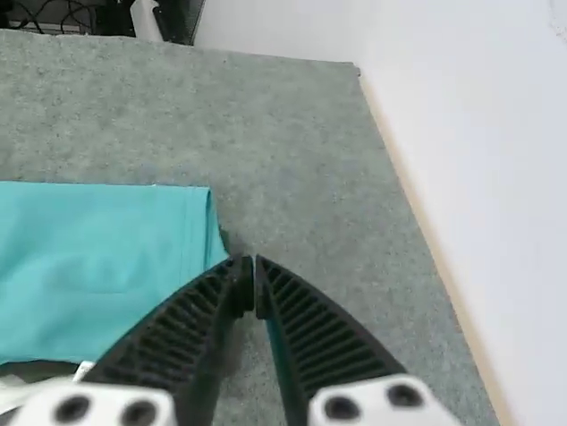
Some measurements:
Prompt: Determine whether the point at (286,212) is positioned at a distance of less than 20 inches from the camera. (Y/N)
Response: Y

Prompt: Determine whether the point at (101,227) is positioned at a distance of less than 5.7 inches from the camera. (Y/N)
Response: N

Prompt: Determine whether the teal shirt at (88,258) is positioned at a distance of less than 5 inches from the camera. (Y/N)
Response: N

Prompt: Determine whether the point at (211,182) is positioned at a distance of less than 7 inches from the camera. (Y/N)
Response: N

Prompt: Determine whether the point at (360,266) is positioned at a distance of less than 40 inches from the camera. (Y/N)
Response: Y

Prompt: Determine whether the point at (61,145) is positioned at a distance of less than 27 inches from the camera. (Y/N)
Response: Y

